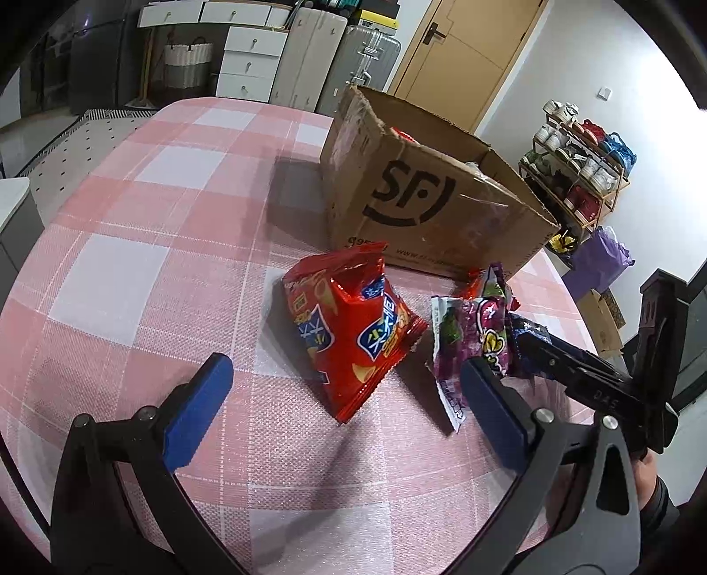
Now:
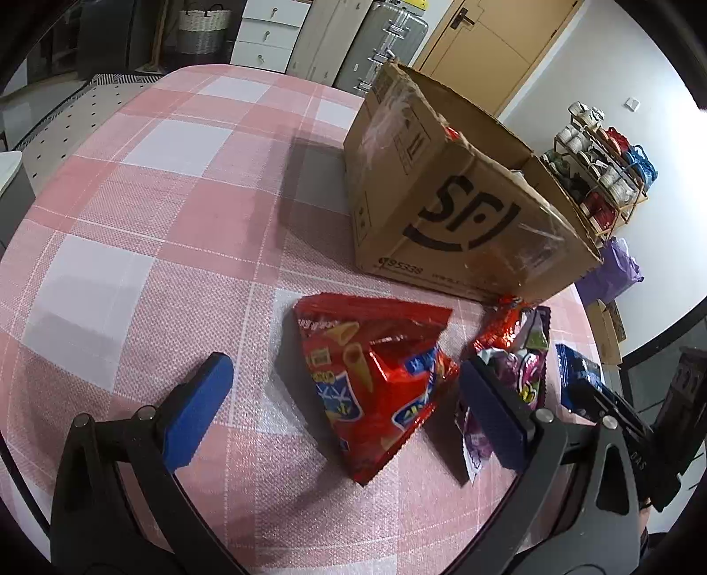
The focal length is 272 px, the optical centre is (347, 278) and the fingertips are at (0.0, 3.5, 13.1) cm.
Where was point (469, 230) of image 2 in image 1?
[417, 205]
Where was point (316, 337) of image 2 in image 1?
[297, 290]
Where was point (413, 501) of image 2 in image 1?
[399, 447]
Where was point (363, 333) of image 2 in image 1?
[328, 272]
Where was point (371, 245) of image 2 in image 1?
[341, 227]
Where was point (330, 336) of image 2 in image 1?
[306, 283]
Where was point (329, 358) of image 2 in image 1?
[305, 299]
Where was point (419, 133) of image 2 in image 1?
[366, 135]
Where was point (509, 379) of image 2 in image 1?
[468, 321]
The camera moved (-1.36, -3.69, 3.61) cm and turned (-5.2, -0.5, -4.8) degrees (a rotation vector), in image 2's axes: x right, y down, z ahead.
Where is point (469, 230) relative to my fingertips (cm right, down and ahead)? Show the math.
Same point in image 1: (417, 205)
Lens distortion: small
Corrected for the turn = (417, 205) rotated by (5.2, 0.5, 4.8) degrees = (429, 184)
Disparity in y = 184 - 230 = -46 px
Pixels from centre = 184 - 278 = -94 px
Depth = (focal length * move down - pixels from centre * move ahead) / disparity = (272 * (-3.69) - (-94) * 3.61) / (-46) = (-1003.68 - (-339.34)) / (-46) = -664.34 / (-46) = 14.4 cm
Right of the camera ~ 7.0 cm
Down from the camera ~ -2.8 cm
From the fingertips = (right, down, depth) - fingertips = (7.0, -2.8, 14.4) - (0.0, 3.5, 13.1) = (7.0, -6.3, 1.3) cm
Would the fingertips close on that exact spot? no
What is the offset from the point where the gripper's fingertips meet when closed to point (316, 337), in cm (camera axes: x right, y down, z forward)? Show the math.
Same point in image 1: (297, 290)
Lens distortion: small
Corrected for the turn = (297, 290) rotated by (5.2, 0.5, 4.8) degrees = (300, 261)
Disparity in y = 261 - 337 = -76 px
Pixels from centre = 261 - 278 = -17 px
Depth = (focal length * move down - pixels from centre * move ahead) / disparity = (272 * (-3.69) - (-17) * 3.61) / (-76) = (-1003.68 - (-61.37)) / (-76) = -942.31 / (-76) = 12.4 cm
Right of the camera = (x - centre x) * depth / focal length = (316 - 347) * 12.4 / 272 = -1.4 cm
Down from the camera = (y - centre y) * depth / focal length = (337 - 278) * 12.4 / 272 = 2.7 cm
From the fingertips = (right, down, depth) - fingertips = (-1.4, 2.7, 12.4) - (0.0, 3.5, 13.1) = (-1.4, -0.8, -0.7) cm
Would the fingertips close on that exact spot? yes
